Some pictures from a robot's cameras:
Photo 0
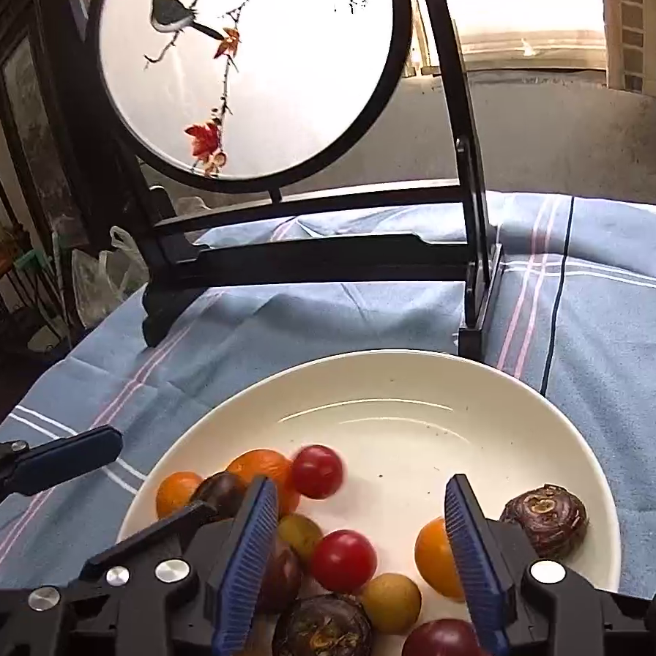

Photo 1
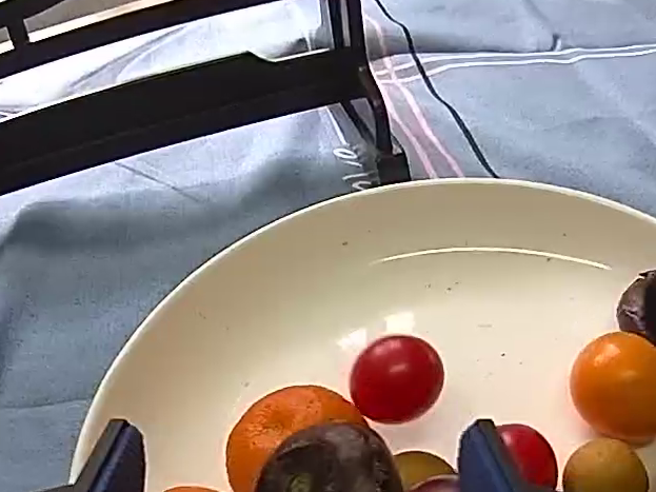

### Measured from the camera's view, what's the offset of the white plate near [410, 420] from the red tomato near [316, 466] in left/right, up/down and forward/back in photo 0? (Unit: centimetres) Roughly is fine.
Right 5 centimetres, up 2 centimetres, forward 5 centimetres

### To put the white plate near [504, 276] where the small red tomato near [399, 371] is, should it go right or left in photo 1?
Left

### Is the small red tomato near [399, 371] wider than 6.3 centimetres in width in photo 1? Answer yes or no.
No

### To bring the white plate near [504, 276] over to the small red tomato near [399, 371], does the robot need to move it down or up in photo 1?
Down

